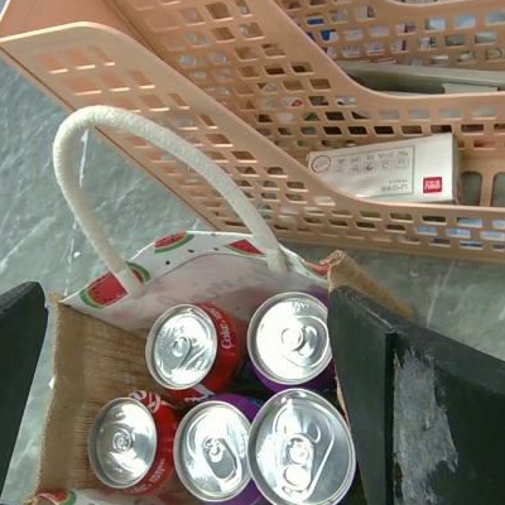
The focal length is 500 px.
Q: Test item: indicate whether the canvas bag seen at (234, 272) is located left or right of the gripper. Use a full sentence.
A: From the hand's current position, the canvas bag seen at (234, 272) is to the right.
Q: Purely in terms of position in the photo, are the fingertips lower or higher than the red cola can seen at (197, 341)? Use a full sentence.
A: In the photo, the fingertips appear higher than the red cola can seen at (197, 341).
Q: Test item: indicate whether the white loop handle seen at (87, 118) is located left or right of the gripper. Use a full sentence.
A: From the hand's current position, the white loop handle seen at (87, 118) is to the left.
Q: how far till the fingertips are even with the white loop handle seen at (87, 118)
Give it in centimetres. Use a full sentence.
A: Depth-wise, along the approach, the white loop handle seen at (87, 118) lies in front of the fingers by 10.9 centimetres.
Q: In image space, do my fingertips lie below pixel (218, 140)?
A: Yes.
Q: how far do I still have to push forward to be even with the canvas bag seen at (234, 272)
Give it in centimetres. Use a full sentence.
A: Only counting the approach direction, the canvas bag seen at (234, 272) is forward of the fingertip plane by 11.2 centimetres.
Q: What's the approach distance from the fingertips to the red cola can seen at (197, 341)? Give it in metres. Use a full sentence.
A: For the fingertips to be even with the red cola can seen at (197, 341), the arm must advance 0.065 metres.
